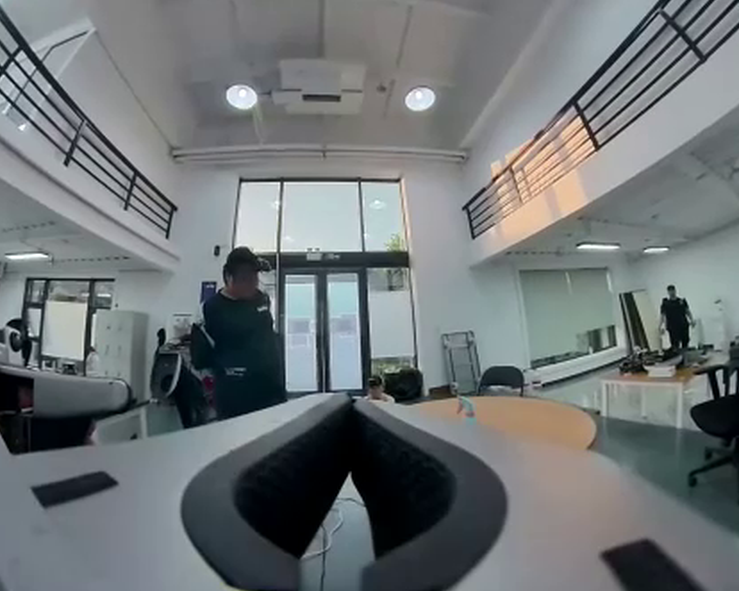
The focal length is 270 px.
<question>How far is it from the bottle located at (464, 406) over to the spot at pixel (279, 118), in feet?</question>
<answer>Close to 19.6 ft.</answer>
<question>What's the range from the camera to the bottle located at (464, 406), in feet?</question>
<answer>Its depth is about 3.1 ft.</answer>
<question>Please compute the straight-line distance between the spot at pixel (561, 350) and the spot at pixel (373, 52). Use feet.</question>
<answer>About 23.3 ft apart.</answer>
